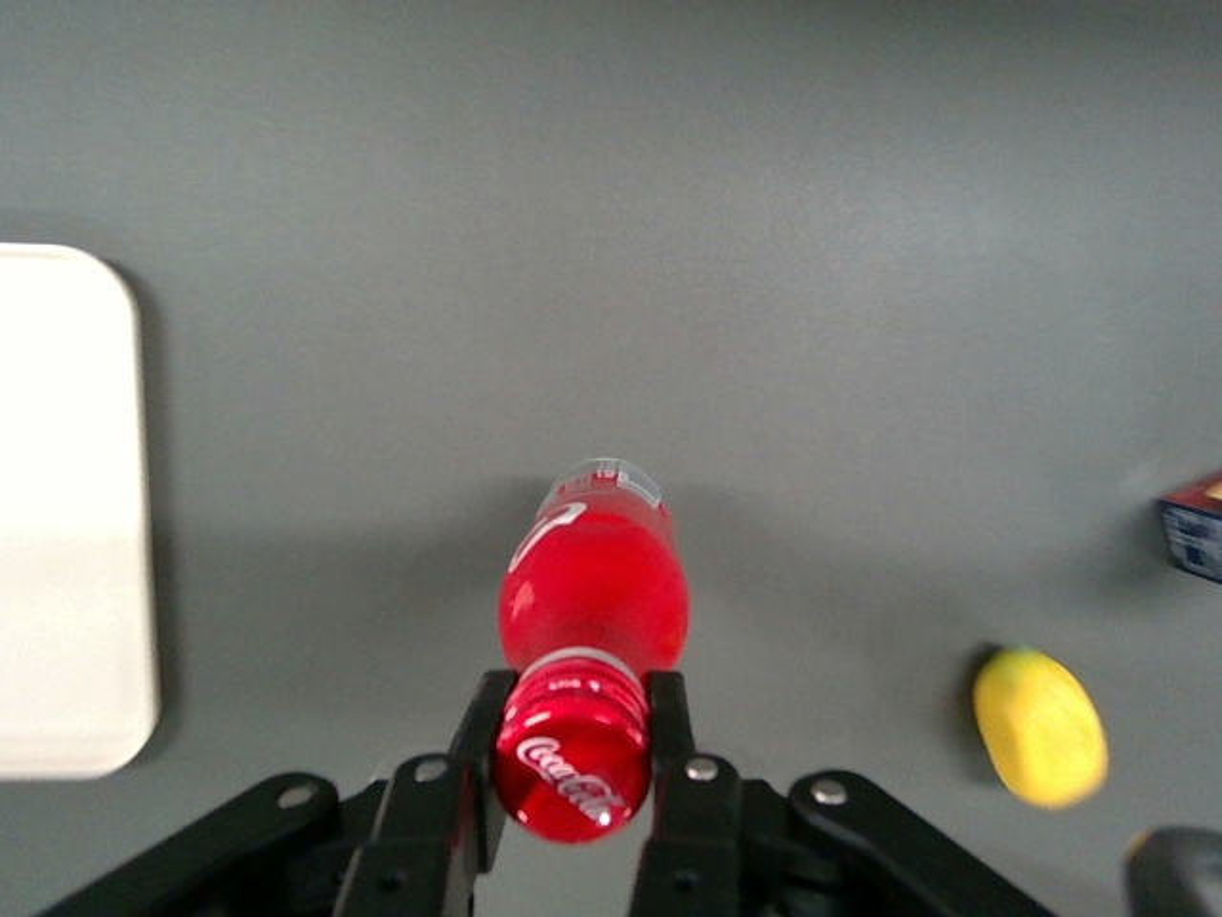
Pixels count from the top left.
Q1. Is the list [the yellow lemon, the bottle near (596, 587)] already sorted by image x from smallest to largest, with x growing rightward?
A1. No.

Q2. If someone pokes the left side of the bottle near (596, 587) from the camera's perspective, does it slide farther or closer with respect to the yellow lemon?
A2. Closer.

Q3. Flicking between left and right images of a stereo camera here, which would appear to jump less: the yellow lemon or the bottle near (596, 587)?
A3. The yellow lemon.

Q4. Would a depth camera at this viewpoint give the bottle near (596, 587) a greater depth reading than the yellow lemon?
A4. No.

